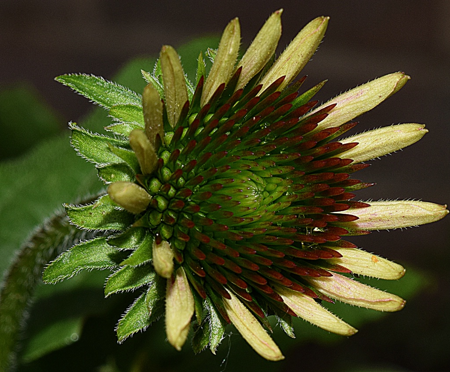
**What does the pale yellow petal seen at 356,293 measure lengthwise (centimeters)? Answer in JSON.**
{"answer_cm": 1.1}

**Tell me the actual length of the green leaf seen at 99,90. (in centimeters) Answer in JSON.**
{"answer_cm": 1.0}

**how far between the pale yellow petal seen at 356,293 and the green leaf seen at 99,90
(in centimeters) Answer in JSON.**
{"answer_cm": 3.6}

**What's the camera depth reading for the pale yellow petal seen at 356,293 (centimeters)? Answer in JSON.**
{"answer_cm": 8.8}

